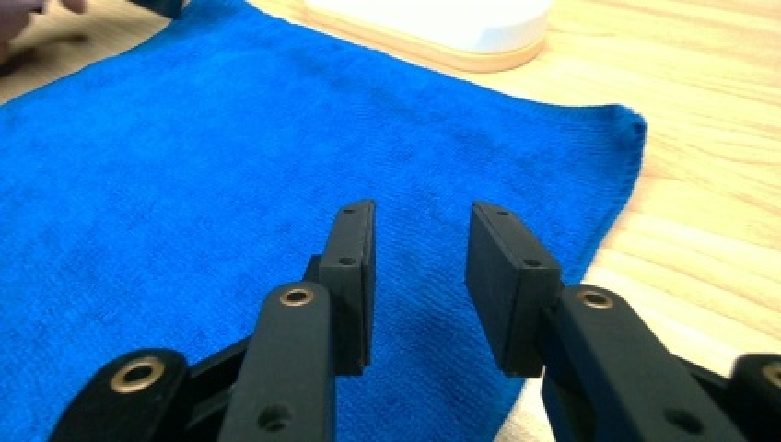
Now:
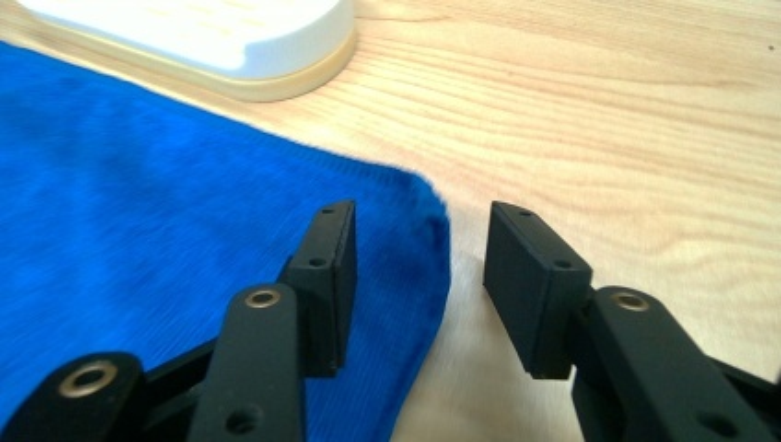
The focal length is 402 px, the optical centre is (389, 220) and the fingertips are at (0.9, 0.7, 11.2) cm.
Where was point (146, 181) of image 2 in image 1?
[398, 105]
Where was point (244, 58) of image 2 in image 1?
[479, 36]
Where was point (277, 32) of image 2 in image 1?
[506, 21]
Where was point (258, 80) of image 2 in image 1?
[479, 53]
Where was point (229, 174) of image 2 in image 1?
[458, 107]
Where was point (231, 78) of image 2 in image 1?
[457, 50]
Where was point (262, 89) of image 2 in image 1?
[479, 61]
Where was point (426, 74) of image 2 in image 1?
[599, 67]
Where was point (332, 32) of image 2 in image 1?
[537, 29]
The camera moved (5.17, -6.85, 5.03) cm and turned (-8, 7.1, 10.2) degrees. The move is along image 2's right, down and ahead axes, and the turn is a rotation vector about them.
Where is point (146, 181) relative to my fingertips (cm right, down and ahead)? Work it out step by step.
Same point in image 1: (398, 105)
Lens distortion: small
Without the rotation = (398, 105) rotated by (8, -7.1, -10.2) degrees = (320, 45)
Parallax in x = 320 - 146 = 174 px
Pixels from centre = 320 - 389 = -69 px
Depth = (focal length × move right - pixels from centre × move ahead) / parallax = (402 × 5.17 - (-69) × 5.03) / 174 = (2078.34 - (-347.07)) / 174 = 2425.41 / 174 = 13.9 cm
Right of the camera = (x - centre x) × depth / focal length = (146 - 389) × 13.9 / 402 = -8.4 cm
Down from the camera = (y - centre y) × depth / focal length = (181 - 220) × 13.9 / 402 = -1.3 cm
From the fingertips = (right, down, depth) - fingertips = (-8.4, -1.3, 13.9) - (0.9, 0.7, 11.2) = (-9.3, -2.0, 2.7) cm
Is that point where the fingertips would close? no
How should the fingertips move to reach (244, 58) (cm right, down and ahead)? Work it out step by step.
Same point in image 1: (479, 36)
Lens distortion: small
Without the rotation = (479, 36) rotated by (8, -7.1, -10.2) degrees = (392, -43)
Parallax in x = 392 - 244 = 148 px
Pixels from centre = 392 - 389 = 3 px
Depth = (focal length × move right - pixels from centre × move ahead) / parallax = (402 × 5.17 - 3 × 5.03) / 148 = (2078.34 - 15.09) / 148 = 2063.25 / 148 = 13.9 cm
Right of the camera = (x - centre x) × depth / focal length = (244 - 389) × 13.9 / 402 = -5.0 cm
Down from the camera = (y - centre y) × depth / focal length = (58 - 220) × 13.9 / 402 = -5.6 cm
From the fingertips = (right, down, depth) - fingertips = (-5.0, -5.6, 13.9) - (0.9, 0.7, 11.2) = (-5.9, -6.3, 2.7) cm
Is that point where the fingertips would close? no
